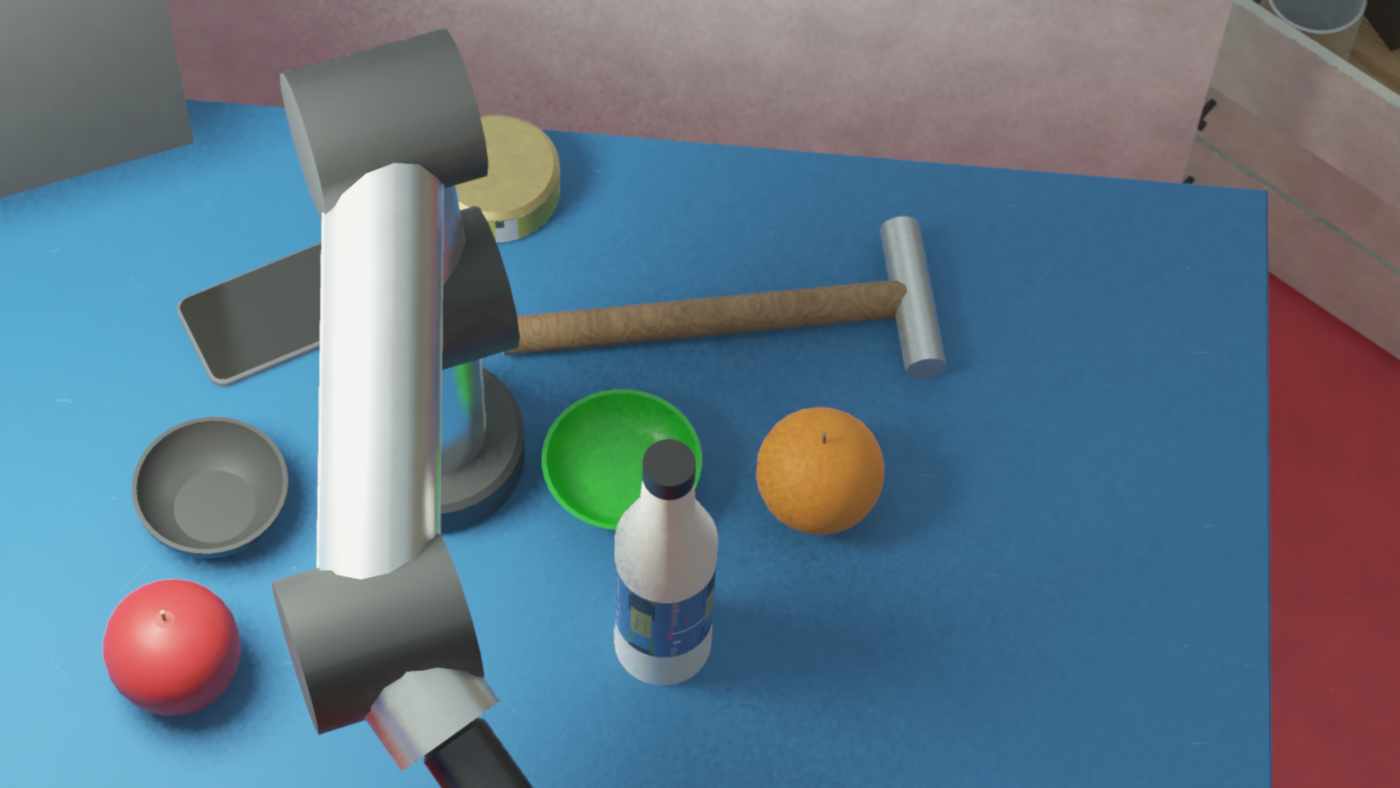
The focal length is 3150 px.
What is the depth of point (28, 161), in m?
2.000
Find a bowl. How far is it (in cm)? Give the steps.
Pixel: (609, 451)
Opposite edges: (549, 489), (686, 418)
Size in pixels = sqrt((686 - 549)**2 + (489 - 418)**2) = 154 px
Actual size ~ 9.9 cm
Depth = focal length * actual size / size in pixels = 3150 * 9.9 / 154 = 202.5 cm
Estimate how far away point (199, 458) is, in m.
2.004
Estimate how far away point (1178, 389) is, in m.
2.059
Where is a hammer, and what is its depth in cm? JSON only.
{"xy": [769, 311], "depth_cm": 205.3}
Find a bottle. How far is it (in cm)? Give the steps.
Pixel: (665, 571)
Opposite edges: (615, 562), (716, 562)
Size in pixels = 716 - 615 = 101 px
Actual size ~ 5.9 cm
Depth = focal length * actual size / size in pixels = 3150 * 5.9 / 101 = 184.0 cm
